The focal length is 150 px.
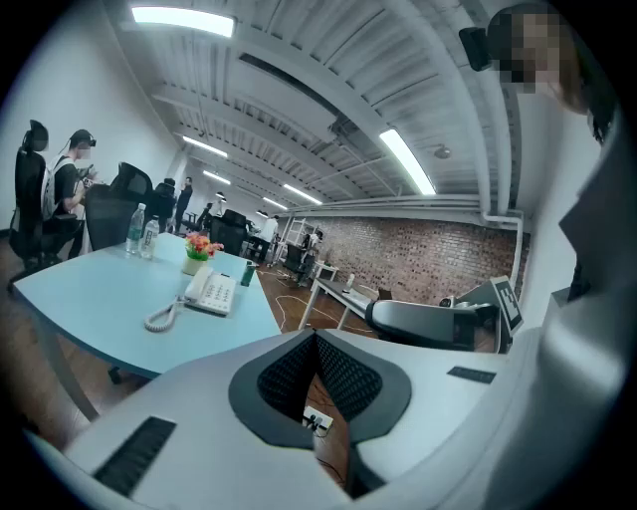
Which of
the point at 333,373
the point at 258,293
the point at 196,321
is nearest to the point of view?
the point at 333,373

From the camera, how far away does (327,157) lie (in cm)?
292.6

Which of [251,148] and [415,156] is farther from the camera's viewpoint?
[251,148]

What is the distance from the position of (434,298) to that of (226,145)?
590.9 cm

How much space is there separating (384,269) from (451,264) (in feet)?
4.311

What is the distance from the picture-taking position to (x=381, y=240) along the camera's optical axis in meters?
3.336

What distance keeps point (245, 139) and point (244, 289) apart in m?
3.991

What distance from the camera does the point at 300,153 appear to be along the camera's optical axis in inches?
109.61

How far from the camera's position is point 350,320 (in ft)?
9.523

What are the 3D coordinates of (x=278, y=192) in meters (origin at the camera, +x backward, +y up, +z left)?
(-5.317, 2.245, 1.498)

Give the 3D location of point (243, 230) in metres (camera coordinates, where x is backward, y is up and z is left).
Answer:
(-1.779, 0.279, 0.946)

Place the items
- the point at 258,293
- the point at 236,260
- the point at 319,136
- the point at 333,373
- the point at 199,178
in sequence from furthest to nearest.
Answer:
1. the point at 199,178
2. the point at 319,136
3. the point at 236,260
4. the point at 258,293
5. the point at 333,373

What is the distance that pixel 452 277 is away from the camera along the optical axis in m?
2.008

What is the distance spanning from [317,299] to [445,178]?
137.42 inches

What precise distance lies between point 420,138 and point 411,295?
255.4cm

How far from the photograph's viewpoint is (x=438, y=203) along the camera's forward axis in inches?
81.03

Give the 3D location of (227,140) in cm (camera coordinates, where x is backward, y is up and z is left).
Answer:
(-310.8, 298.7, 242.3)

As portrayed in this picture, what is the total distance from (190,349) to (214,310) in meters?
0.169

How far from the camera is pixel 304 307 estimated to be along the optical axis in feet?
9.008

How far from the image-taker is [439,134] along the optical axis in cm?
130.9

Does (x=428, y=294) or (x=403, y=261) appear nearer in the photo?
(x=428, y=294)

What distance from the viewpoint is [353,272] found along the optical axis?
3.691 meters
